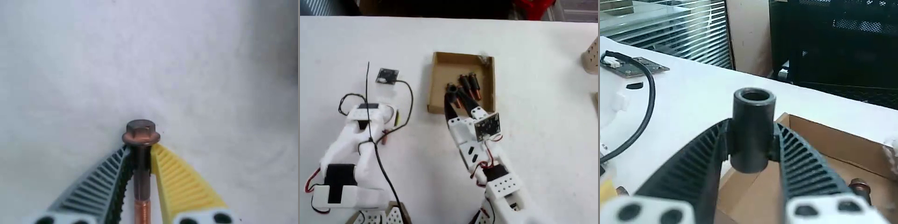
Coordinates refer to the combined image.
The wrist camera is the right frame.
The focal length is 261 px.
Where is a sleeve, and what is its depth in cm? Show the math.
Position in the image: (753, 128)
Edges: (749, 173), (753, 87)
Size in pixels = sqrt((753 - 749)^2 + (173 - 87)^2) = 86 px
True size ≈ 4.2 cm
Distance from the camera = focal length * true size / size in pixels = 261 * 4.2 / 86 = 12.7 cm
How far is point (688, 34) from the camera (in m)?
1.135
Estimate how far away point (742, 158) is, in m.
0.125
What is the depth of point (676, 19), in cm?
107.1
